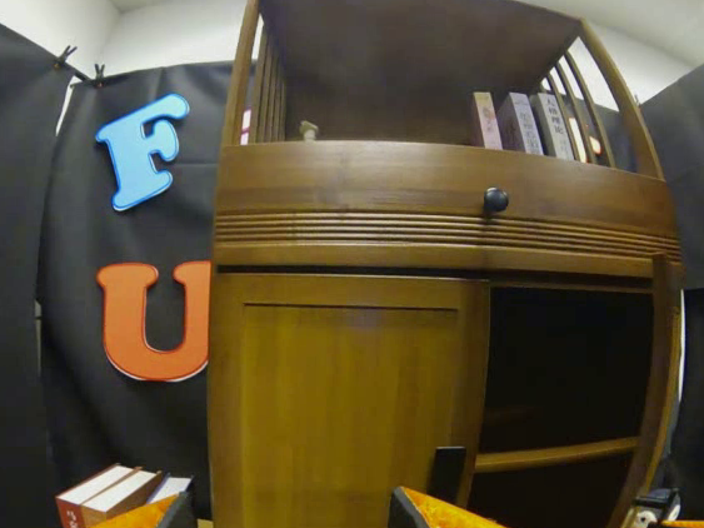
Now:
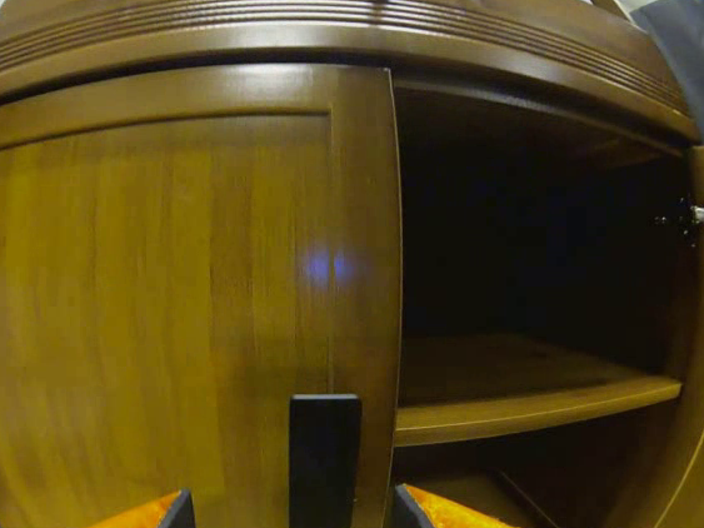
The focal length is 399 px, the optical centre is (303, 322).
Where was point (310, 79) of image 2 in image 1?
[447, 288]
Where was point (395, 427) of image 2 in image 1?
[475, 463]
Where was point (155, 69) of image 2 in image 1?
[366, 273]
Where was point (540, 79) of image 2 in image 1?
[566, 274]
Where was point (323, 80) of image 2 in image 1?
[454, 289]
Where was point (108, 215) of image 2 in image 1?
[344, 357]
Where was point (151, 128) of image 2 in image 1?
[368, 313]
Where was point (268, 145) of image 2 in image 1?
[427, 327]
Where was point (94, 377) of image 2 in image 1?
[324, 438]
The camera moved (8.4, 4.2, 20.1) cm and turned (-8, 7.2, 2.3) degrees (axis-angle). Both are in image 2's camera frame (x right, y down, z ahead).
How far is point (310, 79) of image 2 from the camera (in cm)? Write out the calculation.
In image 1: (447, 288)
Lens distortion: too large to triangulate
Depth by eye ≈ 15.7 cm
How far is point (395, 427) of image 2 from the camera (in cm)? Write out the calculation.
In image 1: (475, 463)
Lens distortion: too large to triangulate
Depth by eye ≈ 19.5 cm
